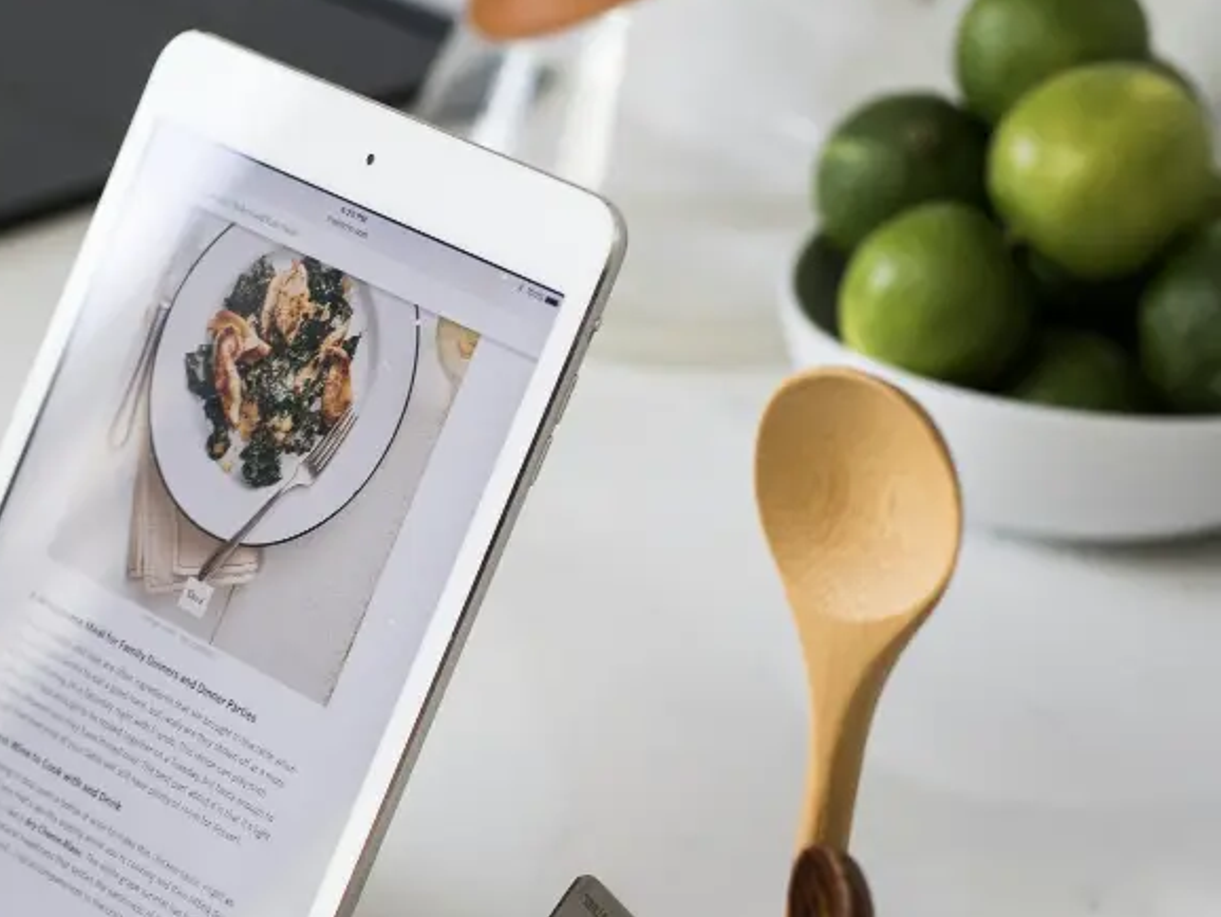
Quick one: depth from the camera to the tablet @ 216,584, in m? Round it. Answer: Depth: 1.06 metres.
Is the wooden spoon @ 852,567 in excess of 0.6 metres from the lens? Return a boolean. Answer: True
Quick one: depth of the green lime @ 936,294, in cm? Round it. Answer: 132 centimetres.
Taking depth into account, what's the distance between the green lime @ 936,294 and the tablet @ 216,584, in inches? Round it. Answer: My estimate is 13 inches.
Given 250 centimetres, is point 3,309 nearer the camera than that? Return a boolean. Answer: True
